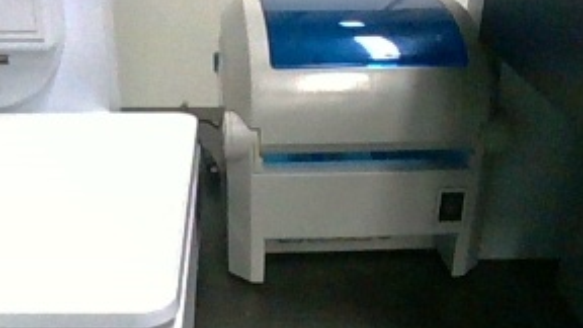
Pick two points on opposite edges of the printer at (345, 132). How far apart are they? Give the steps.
Actual size ≈ 17.6 cm
Opposite edges: (222, 138), (505, 126)
Size in pixels = √((505 − 222)² + (138 − 126)²) = 283 px
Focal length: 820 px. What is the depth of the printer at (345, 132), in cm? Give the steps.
Distance from the camera = focal length × actual size ÷ size in pixels = 820 × 17.6 ÷ 283 = 51.0 cm
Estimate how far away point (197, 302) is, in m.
0.544
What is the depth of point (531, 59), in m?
0.456
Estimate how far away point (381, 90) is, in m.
0.496
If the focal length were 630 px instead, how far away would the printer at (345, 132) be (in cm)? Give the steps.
Distance from the camera = focal length × actual size ÷ size in pixels = 630 × 17.6 ÷ 283 = 39.2 cm
